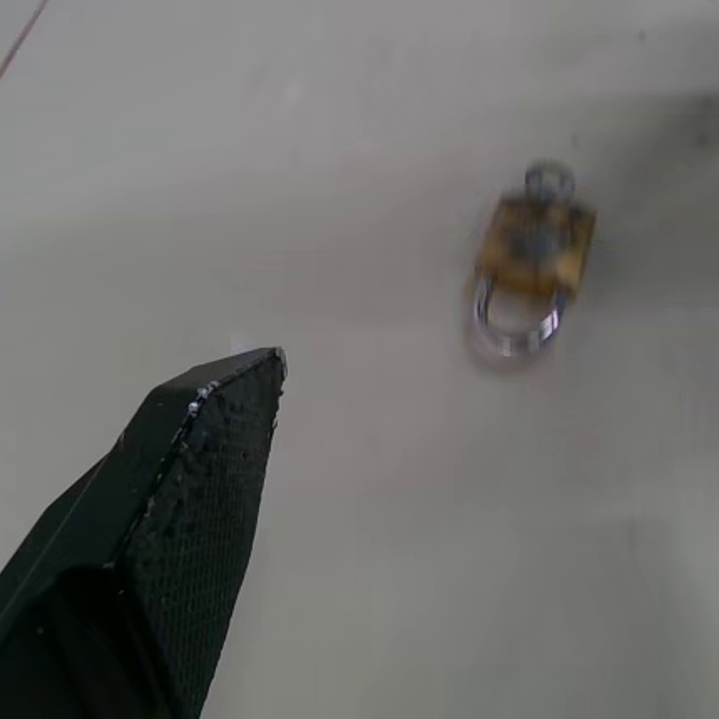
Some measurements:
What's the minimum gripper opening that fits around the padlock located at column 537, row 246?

2.3 centimetres

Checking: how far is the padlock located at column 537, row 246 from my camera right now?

14.3 centimetres

